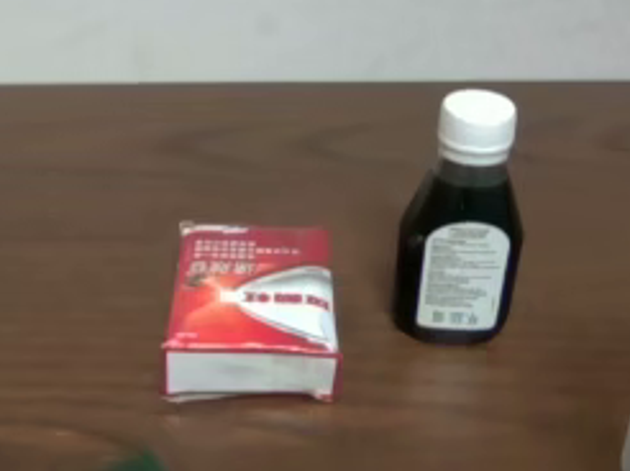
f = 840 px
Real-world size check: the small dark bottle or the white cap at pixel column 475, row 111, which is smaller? The white cap
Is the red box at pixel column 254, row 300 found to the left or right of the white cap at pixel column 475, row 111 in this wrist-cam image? Left
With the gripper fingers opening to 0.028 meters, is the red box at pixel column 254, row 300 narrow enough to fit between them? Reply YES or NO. NO
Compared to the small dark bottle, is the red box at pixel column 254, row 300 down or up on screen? Down
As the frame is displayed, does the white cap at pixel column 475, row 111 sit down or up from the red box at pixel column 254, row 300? Up
